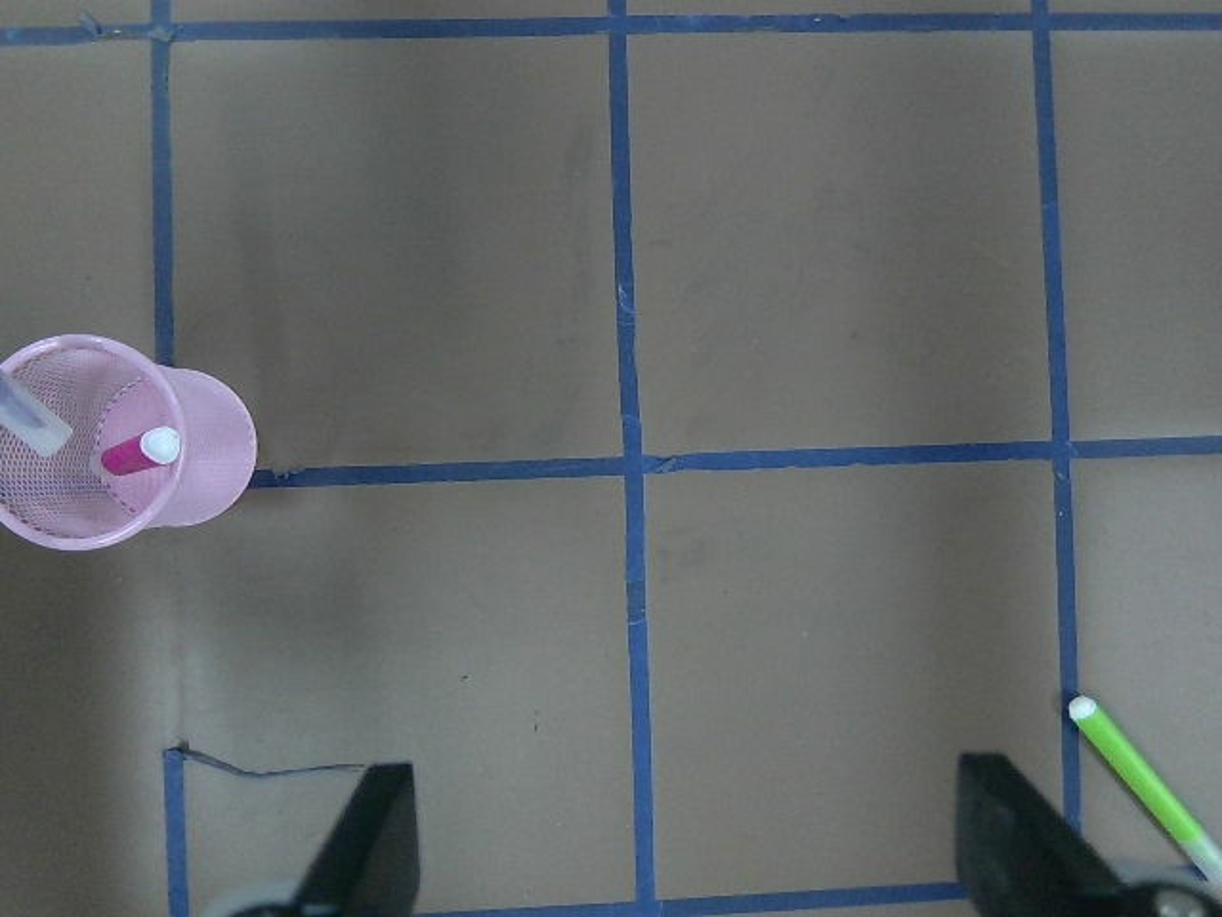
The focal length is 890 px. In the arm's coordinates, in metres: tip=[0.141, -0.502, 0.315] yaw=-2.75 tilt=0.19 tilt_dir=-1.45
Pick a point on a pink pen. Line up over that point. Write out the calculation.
Pink pen: pixel (149, 449)
Spot straight below the gripper: (610, 609)
Error right in the picture ≈ -0.188 m
Error up in the picture ≈ 0.080 m
Picture right, in the arm's axes = (cos(yaw), sin(yaw)) = (cos(-2.75), sin(-2.75)) = (-0.924, -0.382)
Picture up, in the arm's axes = (-sin(yaw), cos(yaw)) = (0.382, -0.924)
Move = error right × picture right + error up × picture up = -0.188 × (-0.924, -0.382) + 0.080 × (0.382, -0.924) = (0.204, -0.002) m
Goal = tip + move = (0.141, -0.502) + (0.204, -0.002) = (0.345, -0.504) m
Length of the move = √(0.204² + (-0.002)²) = 0.204 m
Lined up before moving (within 0.02 m)? 0.204 ≥ 0.02, so no
